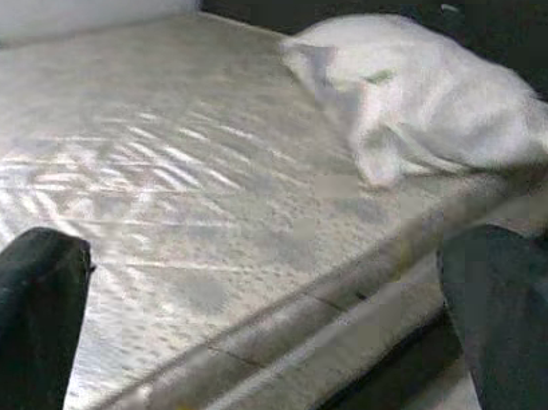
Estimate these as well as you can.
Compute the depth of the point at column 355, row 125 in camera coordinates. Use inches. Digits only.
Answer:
34.2
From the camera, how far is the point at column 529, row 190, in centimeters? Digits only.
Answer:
94.0
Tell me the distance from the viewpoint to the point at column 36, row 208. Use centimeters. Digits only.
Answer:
76.1
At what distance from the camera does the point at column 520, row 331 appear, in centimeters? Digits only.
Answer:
8.2
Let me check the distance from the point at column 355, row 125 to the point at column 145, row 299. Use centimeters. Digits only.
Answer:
44.0
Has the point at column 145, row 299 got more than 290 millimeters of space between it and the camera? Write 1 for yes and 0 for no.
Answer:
1
